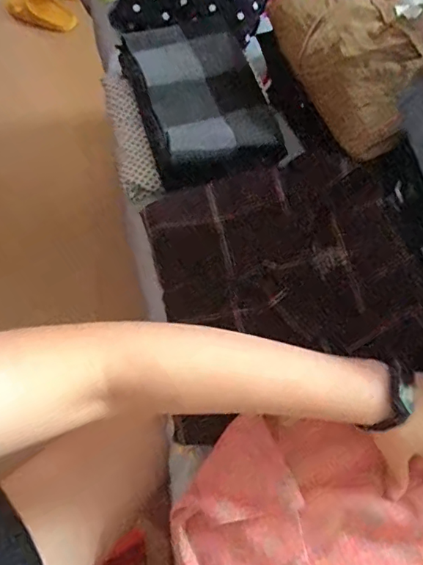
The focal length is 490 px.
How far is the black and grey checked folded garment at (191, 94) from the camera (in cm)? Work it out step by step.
Edge pixels: (170, 26), (223, 175)
Actual span ≈ 19.0 cm
Span in pixels = √((223 − 170)² + (175 − 26)²) = 158 px
Distance from the camera = focal length × actual span ÷ span in pixels = 490 × 19.0 ÷ 158 = 58.9 cm
